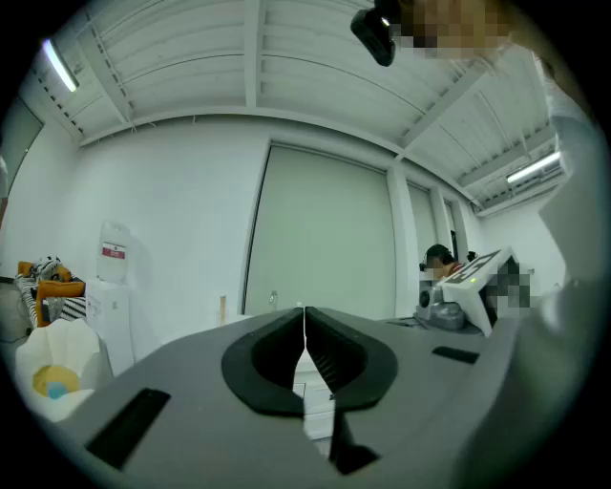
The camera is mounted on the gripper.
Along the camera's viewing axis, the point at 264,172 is 51 inches out.
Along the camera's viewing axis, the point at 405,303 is 47 inches out.
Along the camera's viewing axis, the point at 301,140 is 54 inches out.
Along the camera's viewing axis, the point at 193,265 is 34 inches out.
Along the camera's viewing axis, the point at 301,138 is 53 inches out.
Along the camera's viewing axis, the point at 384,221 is 58 inches out.
